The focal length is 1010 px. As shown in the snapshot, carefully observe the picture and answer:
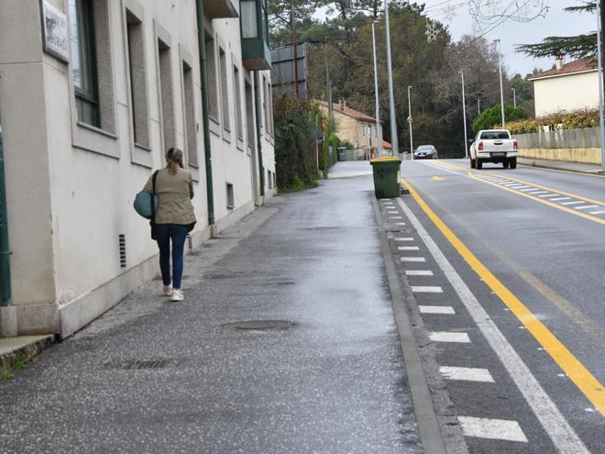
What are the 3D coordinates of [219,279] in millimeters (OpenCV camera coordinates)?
(-1038, 654, 12695)

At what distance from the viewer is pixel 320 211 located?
81.3ft

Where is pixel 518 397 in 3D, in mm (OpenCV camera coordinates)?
(1307, 1033, 6116)

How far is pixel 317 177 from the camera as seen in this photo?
149 ft

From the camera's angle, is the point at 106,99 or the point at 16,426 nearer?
the point at 16,426

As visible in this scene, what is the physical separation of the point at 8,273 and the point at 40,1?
2.36 m

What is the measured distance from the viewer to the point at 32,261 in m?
8.59

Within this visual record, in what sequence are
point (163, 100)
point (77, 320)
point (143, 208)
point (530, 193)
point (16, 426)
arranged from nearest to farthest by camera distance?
point (16, 426) → point (77, 320) → point (143, 208) → point (163, 100) → point (530, 193)

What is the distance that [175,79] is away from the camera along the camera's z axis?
650 inches

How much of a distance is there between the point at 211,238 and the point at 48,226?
10071 millimetres

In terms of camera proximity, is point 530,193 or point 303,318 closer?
point 303,318

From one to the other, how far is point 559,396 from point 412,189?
2613 cm

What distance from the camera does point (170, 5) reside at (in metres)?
16.5

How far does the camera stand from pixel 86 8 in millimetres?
11746

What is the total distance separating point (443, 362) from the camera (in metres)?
7.20

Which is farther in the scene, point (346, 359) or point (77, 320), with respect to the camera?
point (77, 320)

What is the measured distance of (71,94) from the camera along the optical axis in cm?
956

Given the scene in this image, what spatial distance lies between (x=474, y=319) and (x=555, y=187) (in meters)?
21.4

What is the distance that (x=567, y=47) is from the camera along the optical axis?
149ft

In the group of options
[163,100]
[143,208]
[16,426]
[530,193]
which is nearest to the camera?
[16,426]

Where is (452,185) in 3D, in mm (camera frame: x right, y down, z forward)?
(4857, -1337, 32749)

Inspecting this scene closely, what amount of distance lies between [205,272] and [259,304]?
317 centimetres

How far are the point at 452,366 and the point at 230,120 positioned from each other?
17660 millimetres
